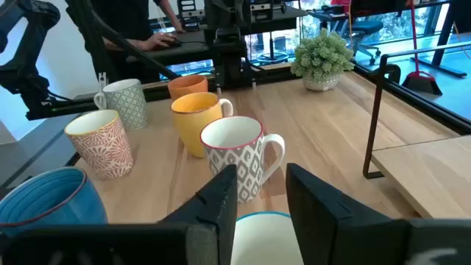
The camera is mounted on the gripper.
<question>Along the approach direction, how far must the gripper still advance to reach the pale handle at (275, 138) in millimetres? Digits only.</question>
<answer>190</answer>
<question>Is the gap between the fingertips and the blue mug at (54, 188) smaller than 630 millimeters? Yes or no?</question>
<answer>yes</answer>
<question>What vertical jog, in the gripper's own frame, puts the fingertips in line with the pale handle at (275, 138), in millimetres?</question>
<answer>60 down</answer>
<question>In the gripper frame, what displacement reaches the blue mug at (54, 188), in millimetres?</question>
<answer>244 left, 114 down, 157 forward</answer>
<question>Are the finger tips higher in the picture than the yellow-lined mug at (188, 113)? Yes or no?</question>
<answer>no</answer>
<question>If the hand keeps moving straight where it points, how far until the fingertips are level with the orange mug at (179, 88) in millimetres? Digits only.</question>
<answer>417</answer>
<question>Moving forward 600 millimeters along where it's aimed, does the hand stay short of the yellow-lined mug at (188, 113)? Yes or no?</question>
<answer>no</answer>
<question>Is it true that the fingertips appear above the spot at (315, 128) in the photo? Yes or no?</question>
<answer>no</answer>
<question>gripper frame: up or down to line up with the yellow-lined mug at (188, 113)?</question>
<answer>down</answer>
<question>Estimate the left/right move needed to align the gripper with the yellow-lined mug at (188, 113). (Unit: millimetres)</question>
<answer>94 left</answer>
